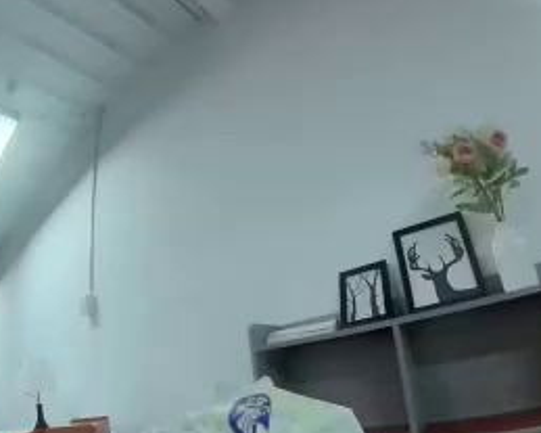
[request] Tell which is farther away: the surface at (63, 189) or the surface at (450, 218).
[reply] The surface at (63, 189)
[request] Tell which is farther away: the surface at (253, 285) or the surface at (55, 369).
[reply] The surface at (55, 369)
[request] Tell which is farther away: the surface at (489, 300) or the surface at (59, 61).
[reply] The surface at (59, 61)
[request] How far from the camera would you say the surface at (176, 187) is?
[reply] 1.25m
